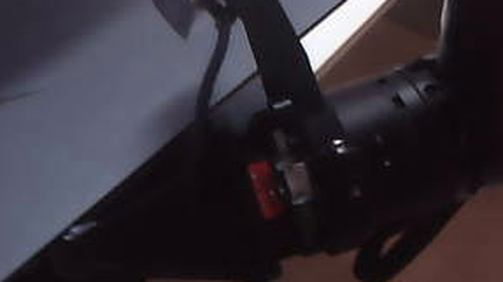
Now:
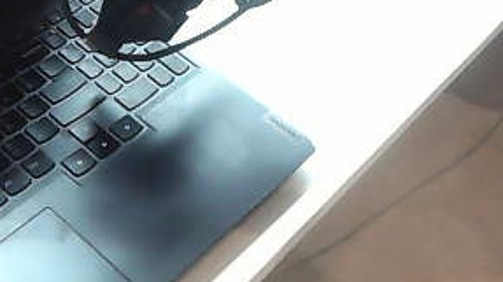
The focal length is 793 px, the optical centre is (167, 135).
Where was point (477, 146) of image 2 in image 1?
hidden
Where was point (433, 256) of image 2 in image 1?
hidden
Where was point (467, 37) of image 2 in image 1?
out of view
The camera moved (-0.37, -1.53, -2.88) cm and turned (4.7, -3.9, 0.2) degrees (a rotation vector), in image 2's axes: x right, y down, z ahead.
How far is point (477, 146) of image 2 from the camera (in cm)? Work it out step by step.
Same point in image 1: hidden, so can't triangulate
Depth ≈ 159.7 cm
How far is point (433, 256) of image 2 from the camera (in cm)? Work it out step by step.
Same point in image 1: hidden, so can't triangulate
Depth ≈ 142.1 cm
